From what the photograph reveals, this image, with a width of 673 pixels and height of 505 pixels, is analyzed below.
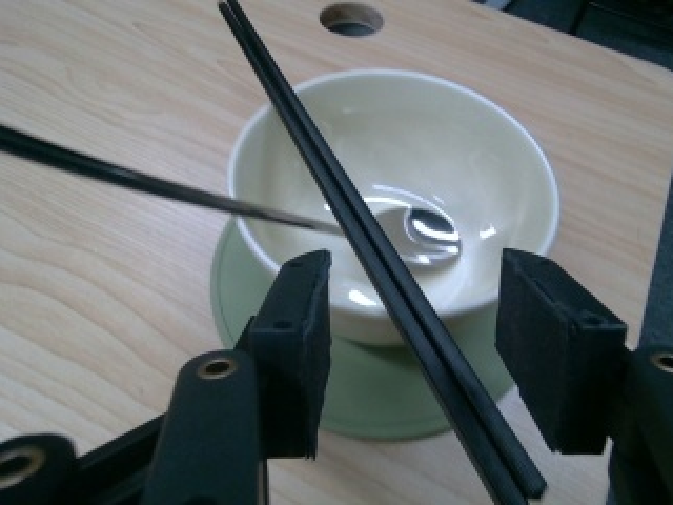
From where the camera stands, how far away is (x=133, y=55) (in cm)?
31.7

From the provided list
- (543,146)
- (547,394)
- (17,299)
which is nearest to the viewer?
(547,394)

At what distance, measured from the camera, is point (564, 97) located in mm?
306

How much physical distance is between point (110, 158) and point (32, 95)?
78mm

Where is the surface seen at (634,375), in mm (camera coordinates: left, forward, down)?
(-43, 62, 18)

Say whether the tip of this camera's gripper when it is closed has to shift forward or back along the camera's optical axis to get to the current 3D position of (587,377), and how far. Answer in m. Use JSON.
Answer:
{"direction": "back", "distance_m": 0.043}

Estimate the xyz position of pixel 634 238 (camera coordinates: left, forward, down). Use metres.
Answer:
(-0.165, 0.239, -0.008)

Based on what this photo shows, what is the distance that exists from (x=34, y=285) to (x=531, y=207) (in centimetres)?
22.1

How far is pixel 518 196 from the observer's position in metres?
0.18

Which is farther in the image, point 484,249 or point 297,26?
point 297,26

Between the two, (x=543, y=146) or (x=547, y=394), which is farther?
(x=543, y=146)

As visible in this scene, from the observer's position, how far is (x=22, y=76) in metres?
0.30

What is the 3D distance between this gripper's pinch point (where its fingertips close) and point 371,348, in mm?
95

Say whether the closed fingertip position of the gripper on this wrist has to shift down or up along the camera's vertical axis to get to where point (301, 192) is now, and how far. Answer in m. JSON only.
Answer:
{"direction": "up", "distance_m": 0.032}

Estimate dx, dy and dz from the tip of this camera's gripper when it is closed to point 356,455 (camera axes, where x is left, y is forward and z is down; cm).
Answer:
(1.1, 6.7, 7.3)

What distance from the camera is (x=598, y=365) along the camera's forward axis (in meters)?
0.07

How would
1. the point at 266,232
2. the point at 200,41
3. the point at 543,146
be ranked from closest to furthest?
the point at 266,232, the point at 543,146, the point at 200,41

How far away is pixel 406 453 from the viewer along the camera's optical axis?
17.8 cm

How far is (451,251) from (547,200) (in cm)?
4.8

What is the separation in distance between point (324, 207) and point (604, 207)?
165mm

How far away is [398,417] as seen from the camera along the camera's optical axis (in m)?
0.18

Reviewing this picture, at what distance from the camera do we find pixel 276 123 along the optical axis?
0.19 m

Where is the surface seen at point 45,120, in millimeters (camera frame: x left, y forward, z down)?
(169, 280, -77)

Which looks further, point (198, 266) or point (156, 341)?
point (198, 266)

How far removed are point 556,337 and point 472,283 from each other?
0.13 meters

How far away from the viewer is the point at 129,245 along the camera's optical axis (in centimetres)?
23.3

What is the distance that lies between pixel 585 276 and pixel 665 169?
111 mm
